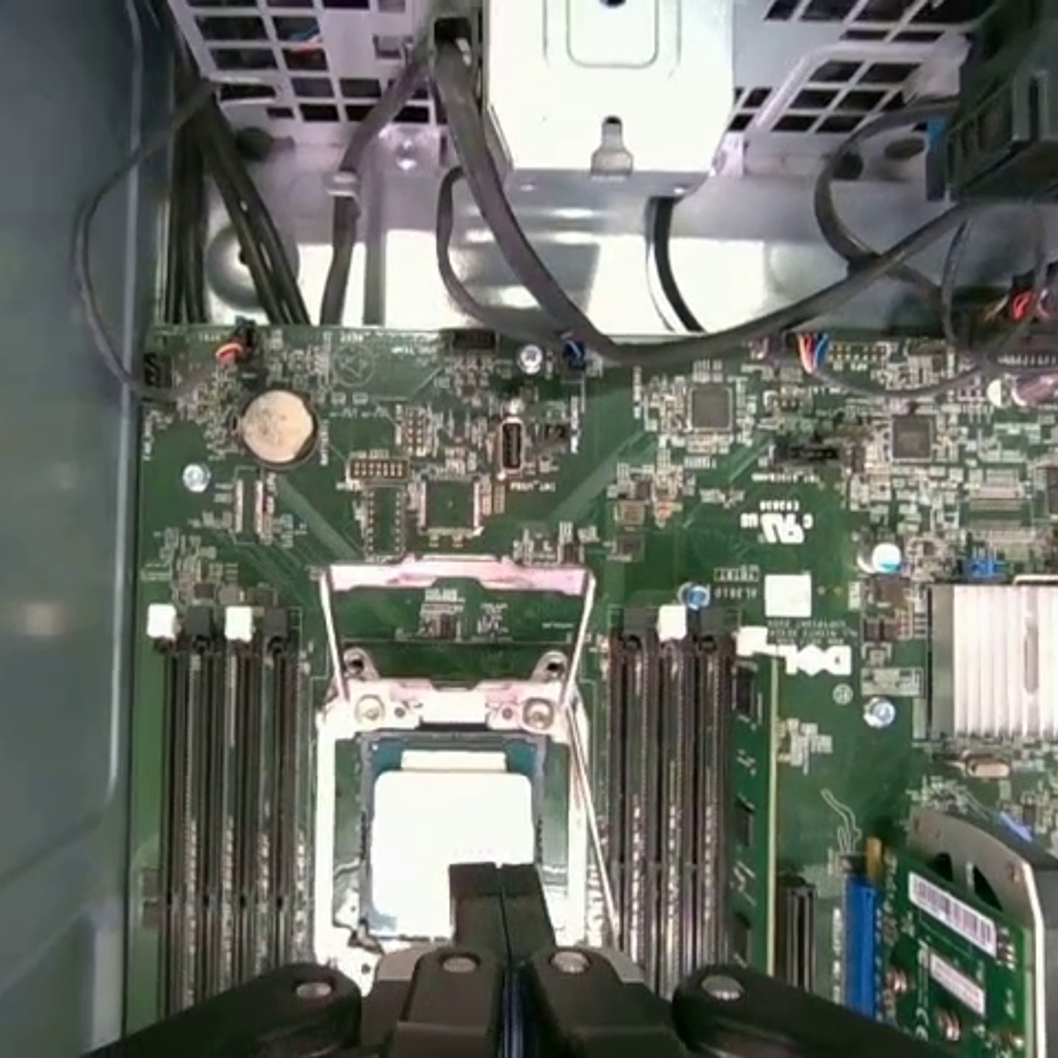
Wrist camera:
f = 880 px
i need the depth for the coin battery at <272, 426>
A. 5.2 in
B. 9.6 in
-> B. 9.6 in
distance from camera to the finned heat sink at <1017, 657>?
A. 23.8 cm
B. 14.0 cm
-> A. 23.8 cm
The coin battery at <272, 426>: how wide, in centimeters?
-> 2.2 cm.
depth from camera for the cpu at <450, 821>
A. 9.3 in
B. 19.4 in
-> A. 9.3 in
